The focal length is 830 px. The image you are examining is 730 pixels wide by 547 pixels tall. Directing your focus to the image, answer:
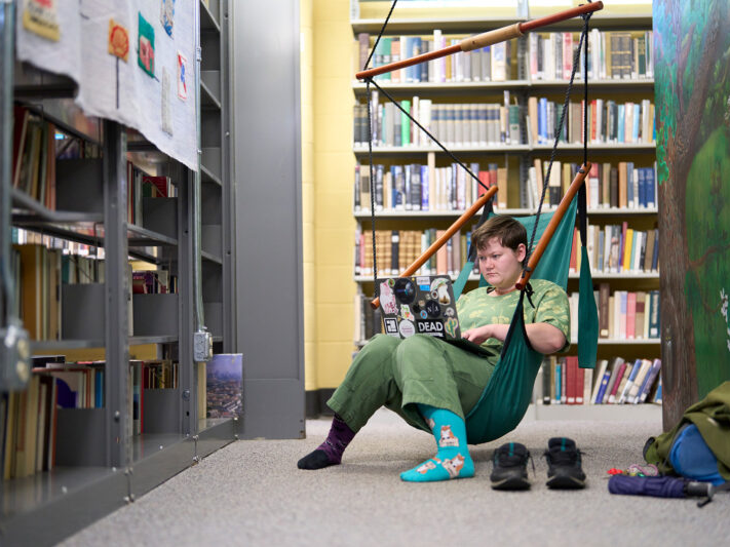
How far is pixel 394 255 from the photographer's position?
4123 mm

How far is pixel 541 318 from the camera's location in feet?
7.88

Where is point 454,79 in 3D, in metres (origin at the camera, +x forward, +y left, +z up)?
(4.17, -0.45, 0.98)

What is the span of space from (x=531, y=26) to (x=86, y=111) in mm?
1351

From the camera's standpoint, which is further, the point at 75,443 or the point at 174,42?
the point at 174,42

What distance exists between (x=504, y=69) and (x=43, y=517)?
3331 mm

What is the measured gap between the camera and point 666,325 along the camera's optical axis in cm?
296

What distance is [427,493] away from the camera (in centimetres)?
195

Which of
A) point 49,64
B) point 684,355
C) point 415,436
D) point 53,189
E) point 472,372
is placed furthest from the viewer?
point 415,436

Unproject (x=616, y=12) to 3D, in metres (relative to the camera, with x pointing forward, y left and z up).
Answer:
(4.25, -1.30, 1.35)

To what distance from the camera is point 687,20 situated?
8.88ft

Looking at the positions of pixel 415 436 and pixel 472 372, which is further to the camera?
pixel 415 436

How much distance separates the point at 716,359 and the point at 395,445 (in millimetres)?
1117

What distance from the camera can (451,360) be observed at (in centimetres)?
230

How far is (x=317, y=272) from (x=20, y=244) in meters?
2.72

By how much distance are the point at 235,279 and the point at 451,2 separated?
2158 millimetres

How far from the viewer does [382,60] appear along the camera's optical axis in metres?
4.16

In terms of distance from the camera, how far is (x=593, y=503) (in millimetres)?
1810

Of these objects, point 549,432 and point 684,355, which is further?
point 549,432

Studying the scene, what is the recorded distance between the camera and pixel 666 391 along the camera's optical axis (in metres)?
2.97

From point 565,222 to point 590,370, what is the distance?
1372 mm

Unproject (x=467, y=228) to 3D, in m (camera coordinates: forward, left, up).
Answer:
(4.21, -0.52, 0.23)

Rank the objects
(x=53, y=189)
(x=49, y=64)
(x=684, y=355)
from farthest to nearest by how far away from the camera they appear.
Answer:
(x=684, y=355) → (x=53, y=189) → (x=49, y=64)
